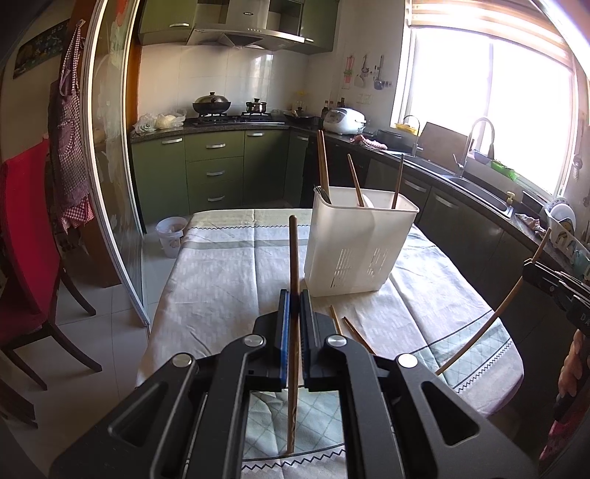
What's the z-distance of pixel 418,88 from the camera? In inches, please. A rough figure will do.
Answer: 51
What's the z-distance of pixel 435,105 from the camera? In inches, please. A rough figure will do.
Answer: 48
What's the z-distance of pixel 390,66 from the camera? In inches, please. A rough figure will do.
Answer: 51
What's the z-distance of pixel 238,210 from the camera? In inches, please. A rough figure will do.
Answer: 21
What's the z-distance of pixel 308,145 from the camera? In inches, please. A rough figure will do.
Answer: 63
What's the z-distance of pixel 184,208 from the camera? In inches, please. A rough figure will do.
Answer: 66
